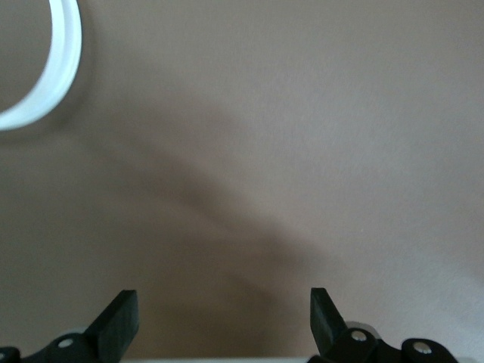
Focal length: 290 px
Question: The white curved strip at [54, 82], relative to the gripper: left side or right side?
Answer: Left.

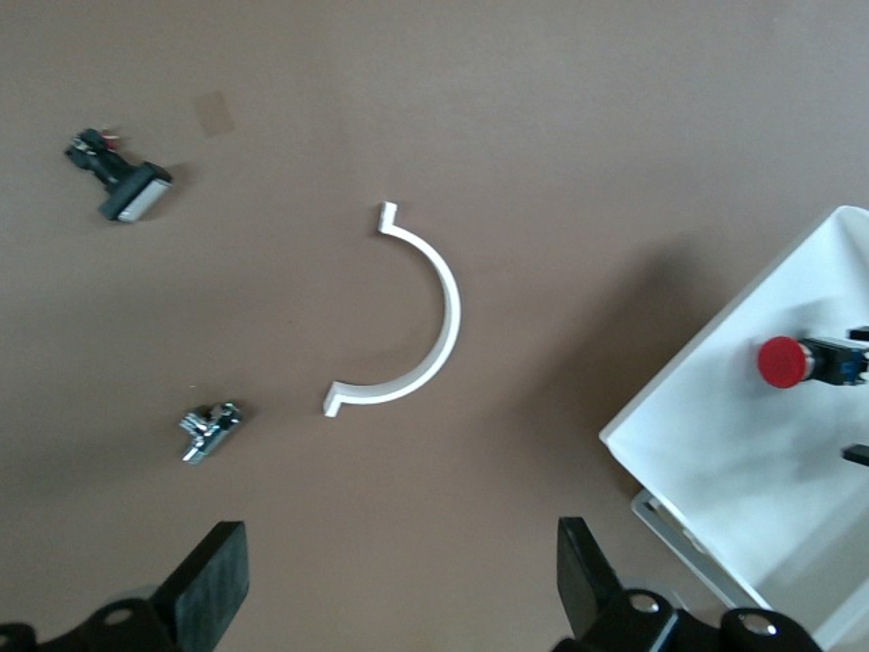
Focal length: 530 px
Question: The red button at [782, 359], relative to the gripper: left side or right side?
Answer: Right.

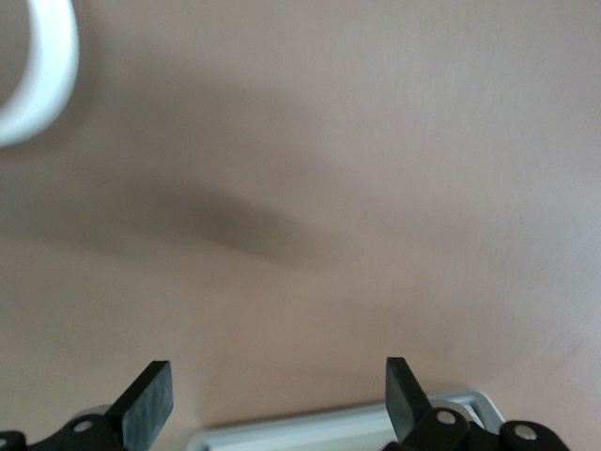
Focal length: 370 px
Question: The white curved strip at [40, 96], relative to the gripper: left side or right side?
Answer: Left.

